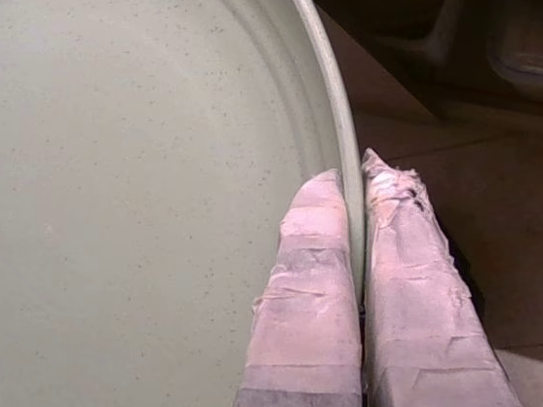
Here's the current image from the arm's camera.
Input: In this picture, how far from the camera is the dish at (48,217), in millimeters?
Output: 189 millimeters
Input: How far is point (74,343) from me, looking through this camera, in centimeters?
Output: 18.5 centimeters
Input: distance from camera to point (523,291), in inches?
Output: 36.1 inches
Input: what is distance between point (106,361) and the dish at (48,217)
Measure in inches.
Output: 1.8 inches
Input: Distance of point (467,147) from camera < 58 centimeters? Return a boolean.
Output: false
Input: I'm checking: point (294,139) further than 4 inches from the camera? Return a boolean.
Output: true
